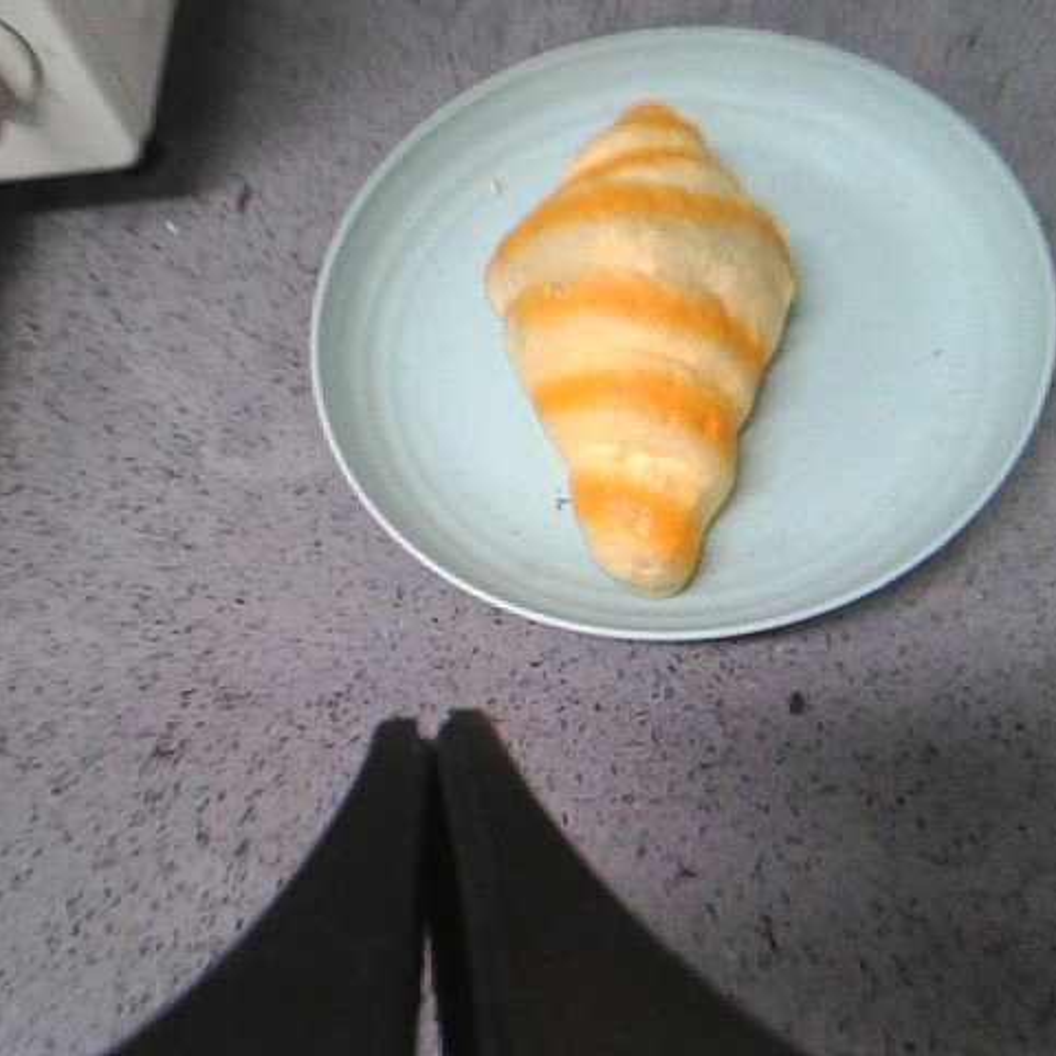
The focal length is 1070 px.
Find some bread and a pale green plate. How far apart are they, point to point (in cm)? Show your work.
Bread: at (645, 331), depth ≈ 27.5 cm
Pale green plate: at (900, 485), depth ≈ 28.4 cm
Gap in the image plane ≈ 7.9 cm
Depth gap = 28.4 − 27.5 = 0.9 cm
Straight-line distance = √(gap in the image plane² + depth gap²) = √(7.9² + 0.9²) = 8.0 cm
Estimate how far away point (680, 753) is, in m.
0.273
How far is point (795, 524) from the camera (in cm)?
28.8
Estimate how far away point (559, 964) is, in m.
0.070
